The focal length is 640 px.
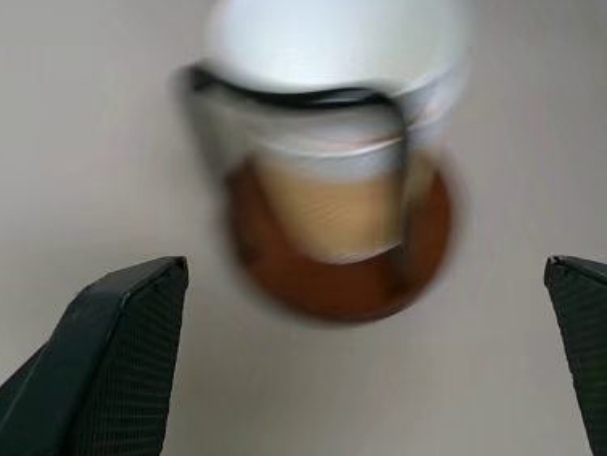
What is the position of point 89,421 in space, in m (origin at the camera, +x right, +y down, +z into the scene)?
(-0.022, 0.020, 0.064)

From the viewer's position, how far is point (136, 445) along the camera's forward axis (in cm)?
7.6

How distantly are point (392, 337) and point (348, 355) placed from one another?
18 mm

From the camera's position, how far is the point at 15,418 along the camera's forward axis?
62 mm

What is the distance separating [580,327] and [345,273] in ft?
0.536

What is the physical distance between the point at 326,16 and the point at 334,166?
0.161 ft

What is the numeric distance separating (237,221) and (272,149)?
2.85 inches

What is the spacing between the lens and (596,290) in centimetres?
8.8

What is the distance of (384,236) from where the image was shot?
246 millimetres

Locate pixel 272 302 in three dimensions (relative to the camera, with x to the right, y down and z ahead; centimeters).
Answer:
(-1.2, 3.0, 25.6)

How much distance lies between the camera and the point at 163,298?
3.60 inches

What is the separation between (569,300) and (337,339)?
0.500 ft

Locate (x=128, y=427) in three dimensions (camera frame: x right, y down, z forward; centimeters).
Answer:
(-2.1, 2.3, 7.4)

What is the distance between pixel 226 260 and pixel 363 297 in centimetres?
6.0

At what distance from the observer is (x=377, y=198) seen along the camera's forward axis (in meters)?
0.224

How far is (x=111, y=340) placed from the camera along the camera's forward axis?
0.233ft

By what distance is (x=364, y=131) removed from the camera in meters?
0.195

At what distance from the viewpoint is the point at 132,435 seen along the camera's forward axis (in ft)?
0.248
